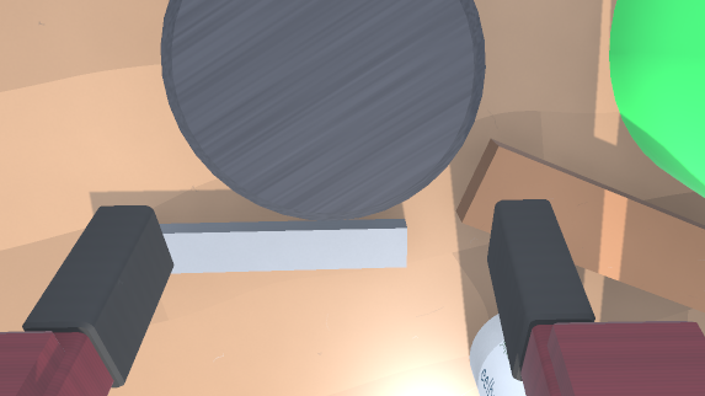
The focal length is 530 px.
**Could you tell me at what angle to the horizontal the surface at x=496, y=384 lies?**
90°

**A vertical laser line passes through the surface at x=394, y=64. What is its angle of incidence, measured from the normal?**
0°

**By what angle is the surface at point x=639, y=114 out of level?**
87°

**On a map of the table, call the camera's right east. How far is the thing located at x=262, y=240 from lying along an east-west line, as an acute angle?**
1°

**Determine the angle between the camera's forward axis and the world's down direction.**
20°

